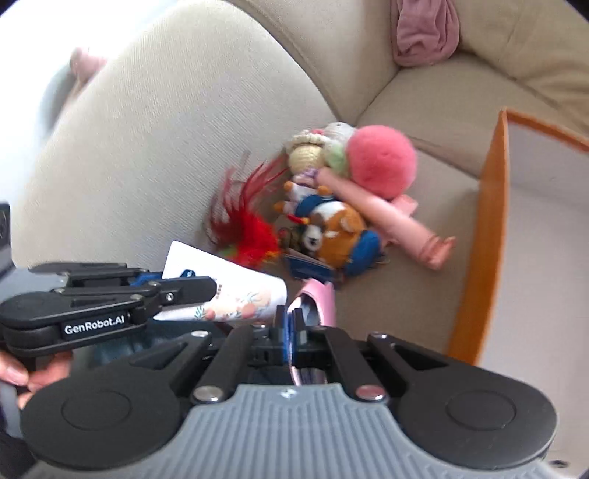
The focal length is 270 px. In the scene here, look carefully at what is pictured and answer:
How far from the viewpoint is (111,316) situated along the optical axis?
0.13 meters

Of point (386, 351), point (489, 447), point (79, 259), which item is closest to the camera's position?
point (489, 447)

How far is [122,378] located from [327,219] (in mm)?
245

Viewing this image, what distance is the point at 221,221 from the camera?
0.32 metres

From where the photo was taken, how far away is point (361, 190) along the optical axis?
280mm

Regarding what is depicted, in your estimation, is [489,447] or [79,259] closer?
[489,447]

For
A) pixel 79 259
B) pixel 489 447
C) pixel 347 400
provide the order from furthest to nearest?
pixel 79 259 → pixel 347 400 → pixel 489 447

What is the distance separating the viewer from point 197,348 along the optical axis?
0.08 m

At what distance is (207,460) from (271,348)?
0.172 feet

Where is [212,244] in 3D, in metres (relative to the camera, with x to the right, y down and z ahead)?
(-0.106, -0.015, 0.321)

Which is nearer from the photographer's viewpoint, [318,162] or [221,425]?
[221,425]

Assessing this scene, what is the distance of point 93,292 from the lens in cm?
12.8

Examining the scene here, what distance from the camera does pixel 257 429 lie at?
0.05 meters

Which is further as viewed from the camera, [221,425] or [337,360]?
[337,360]

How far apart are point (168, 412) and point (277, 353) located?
1.83 inches

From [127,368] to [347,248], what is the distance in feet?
0.78

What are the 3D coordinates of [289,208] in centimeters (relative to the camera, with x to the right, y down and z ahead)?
(-1.1, -5.5, 31.0)

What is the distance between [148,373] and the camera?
0.06 meters

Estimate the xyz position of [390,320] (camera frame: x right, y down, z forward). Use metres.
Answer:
(0.094, 0.066, 0.267)

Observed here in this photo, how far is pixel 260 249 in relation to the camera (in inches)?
12.12

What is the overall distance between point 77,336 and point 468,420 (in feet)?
0.59

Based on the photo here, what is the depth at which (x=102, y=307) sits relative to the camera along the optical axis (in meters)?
0.12

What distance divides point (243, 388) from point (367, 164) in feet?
0.85
